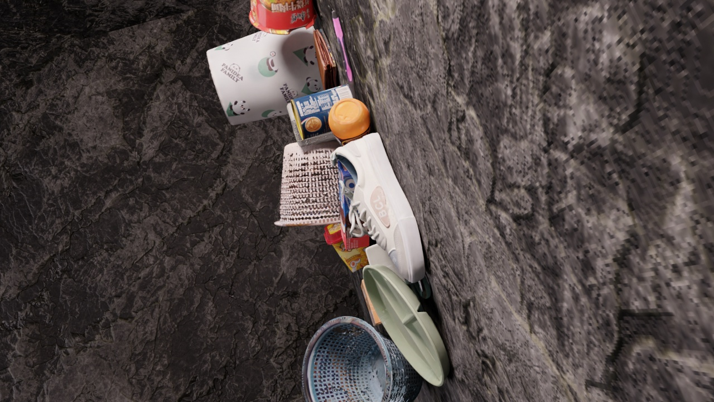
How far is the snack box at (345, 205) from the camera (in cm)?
106.5
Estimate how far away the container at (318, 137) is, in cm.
114.6
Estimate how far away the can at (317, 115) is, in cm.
93.3
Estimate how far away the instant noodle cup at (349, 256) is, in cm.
134.4
